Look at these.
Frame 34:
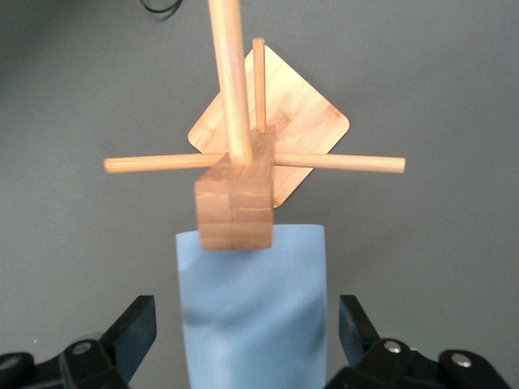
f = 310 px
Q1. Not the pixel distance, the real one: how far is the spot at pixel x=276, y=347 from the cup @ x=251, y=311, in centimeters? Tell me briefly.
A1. About 2.0 cm.

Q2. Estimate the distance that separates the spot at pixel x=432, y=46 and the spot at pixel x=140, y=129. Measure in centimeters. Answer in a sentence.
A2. That's roughly 40.2 cm.

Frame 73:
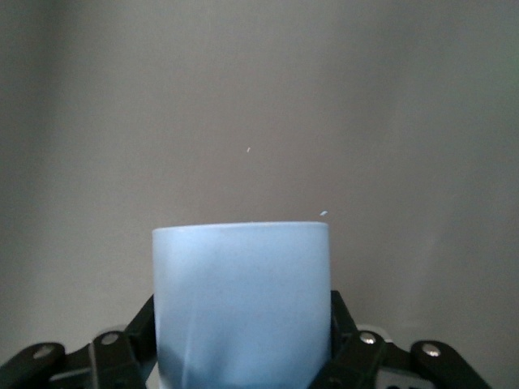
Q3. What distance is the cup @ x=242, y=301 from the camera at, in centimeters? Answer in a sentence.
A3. The camera is 10.1 cm from the cup @ x=242, y=301.

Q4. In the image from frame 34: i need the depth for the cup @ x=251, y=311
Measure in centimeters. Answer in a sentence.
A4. The cup @ x=251, y=311 sits about 13.4 cm away.

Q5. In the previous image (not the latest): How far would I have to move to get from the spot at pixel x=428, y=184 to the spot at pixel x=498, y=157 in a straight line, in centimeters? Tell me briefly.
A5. 10.0 cm or so.

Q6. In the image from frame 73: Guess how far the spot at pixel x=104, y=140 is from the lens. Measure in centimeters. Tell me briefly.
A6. 48.1 cm.

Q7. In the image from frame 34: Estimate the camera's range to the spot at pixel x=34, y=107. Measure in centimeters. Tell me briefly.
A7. Around 43.3 cm.

